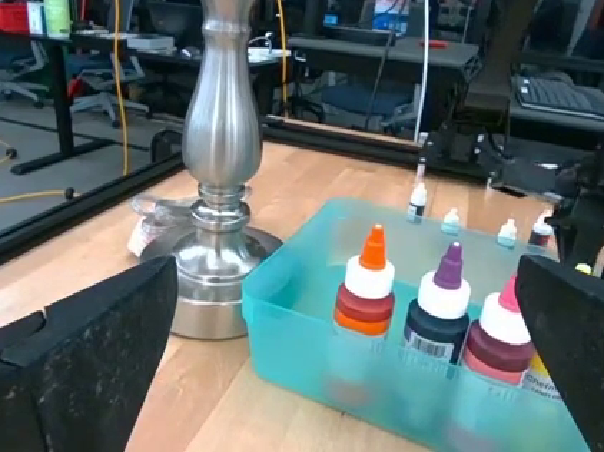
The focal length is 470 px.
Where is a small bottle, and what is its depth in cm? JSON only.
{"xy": [420, 193], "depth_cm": 56.4}
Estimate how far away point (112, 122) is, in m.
3.365
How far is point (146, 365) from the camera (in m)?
0.092
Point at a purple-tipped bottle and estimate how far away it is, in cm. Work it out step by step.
Pixel: (438, 318)
Opposite edges: (419, 290), (467, 307)
Apparent size = sqrt((467 - 419)^2 + (307 - 290)^2) = 51 px
Real size: about 2.9 cm
Depth = focal length * real size / apparent size = 470 * 2.9 / 51 = 26.7 cm
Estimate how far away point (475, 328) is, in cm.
26.5
